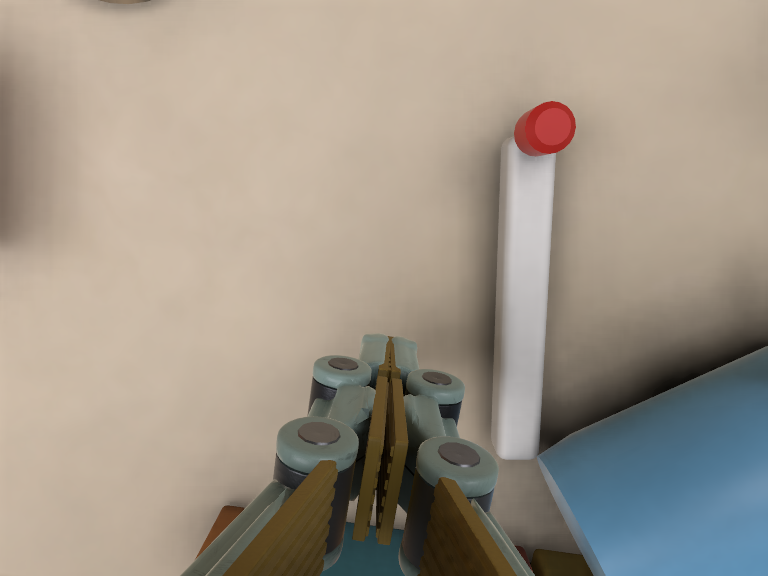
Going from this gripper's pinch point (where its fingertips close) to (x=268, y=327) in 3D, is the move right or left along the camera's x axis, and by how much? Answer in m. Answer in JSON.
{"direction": "left", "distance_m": 0.061}

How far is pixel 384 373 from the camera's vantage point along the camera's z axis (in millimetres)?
178

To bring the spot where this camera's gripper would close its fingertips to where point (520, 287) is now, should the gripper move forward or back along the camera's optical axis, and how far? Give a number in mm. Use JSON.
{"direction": "forward", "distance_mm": 26}

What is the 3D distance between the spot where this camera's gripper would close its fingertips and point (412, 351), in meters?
0.02

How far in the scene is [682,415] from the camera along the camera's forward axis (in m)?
0.21

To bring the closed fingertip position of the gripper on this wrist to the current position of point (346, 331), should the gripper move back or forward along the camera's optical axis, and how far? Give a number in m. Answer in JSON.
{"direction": "forward", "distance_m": 0.055}

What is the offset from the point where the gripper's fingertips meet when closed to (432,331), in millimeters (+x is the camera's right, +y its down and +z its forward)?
(25, -18, 54)

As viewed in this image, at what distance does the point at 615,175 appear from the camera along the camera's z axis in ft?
0.78

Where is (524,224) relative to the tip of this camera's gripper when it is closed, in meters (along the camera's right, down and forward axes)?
(0.064, -0.070, 0.020)

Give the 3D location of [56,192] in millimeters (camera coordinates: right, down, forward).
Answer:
(-164, -48, 244)

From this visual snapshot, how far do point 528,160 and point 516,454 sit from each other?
14.3cm

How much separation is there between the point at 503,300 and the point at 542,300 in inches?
0.70

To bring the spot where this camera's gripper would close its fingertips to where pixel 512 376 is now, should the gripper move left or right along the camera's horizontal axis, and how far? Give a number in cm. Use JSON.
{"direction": "right", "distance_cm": 6.2}

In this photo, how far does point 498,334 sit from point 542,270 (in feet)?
0.13

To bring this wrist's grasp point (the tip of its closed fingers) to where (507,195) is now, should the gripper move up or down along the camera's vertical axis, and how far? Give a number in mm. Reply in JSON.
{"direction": "up", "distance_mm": 83}

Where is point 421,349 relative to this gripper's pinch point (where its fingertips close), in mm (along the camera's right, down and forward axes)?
(20, -9, 56)

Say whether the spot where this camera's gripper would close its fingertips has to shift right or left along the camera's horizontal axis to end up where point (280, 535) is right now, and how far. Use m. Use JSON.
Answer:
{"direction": "left", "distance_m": 0.019}

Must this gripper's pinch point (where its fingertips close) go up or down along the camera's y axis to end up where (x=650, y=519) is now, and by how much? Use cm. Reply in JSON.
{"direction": "down", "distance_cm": 4.9}

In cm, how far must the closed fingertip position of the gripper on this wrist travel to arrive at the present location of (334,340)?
6.3

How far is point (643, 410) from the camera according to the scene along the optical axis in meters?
0.23
